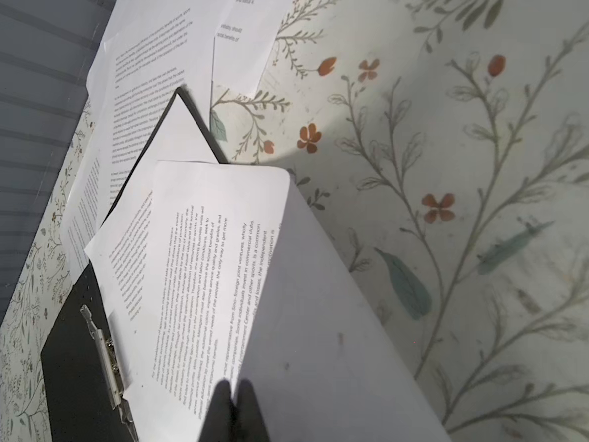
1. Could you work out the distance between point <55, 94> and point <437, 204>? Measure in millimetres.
520 mm.
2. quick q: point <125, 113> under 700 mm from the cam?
Yes.
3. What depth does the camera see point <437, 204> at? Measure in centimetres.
16.3 cm.
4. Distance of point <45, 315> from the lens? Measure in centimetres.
48.7 cm.
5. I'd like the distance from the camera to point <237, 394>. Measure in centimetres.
8.6 cm.
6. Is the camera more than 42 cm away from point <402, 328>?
No.
